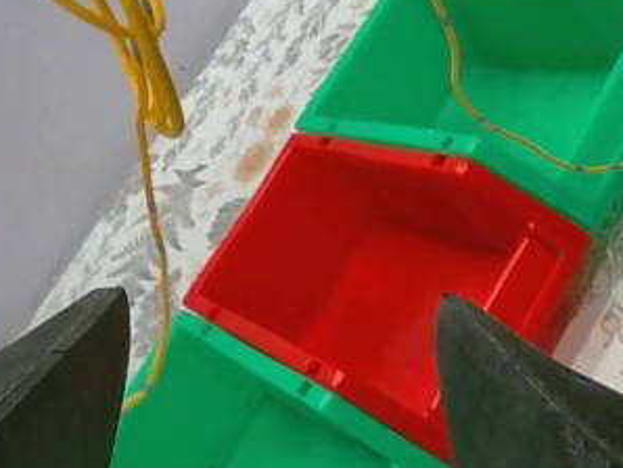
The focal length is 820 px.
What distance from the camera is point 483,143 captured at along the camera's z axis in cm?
37.3

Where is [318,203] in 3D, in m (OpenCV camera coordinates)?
(0.004, -0.018, 0.482)

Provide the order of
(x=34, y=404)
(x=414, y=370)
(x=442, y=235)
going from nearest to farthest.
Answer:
1. (x=34, y=404)
2. (x=414, y=370)
3. (x=442, y=235)

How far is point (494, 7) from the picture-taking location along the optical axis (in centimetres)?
45.9

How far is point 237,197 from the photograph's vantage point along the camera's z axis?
63.3cm

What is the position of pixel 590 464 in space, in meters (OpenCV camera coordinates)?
(0.026, 0.021, 0.077)

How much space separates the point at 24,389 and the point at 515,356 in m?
0.062

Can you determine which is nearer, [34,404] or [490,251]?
[34,404]

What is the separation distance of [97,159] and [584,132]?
1.707 feet

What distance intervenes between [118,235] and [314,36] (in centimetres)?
24.6

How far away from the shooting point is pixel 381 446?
34.6cm

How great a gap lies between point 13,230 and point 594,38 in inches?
21.10

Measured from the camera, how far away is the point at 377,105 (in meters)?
0.497

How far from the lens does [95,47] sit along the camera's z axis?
761 mm

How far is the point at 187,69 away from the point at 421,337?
47.7cm

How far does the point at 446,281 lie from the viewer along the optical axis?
0.446 meters

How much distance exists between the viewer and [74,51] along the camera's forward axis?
75.0cm

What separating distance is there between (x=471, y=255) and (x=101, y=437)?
1.102ft

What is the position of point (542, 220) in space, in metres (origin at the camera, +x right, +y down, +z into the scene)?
(0.103, -0.006, 0.368)

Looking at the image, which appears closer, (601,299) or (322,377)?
(322,377)

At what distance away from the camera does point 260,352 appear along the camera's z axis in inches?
15.58

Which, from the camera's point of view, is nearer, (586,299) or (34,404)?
(34,404)

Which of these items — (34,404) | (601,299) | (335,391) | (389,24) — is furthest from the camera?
(389,24)
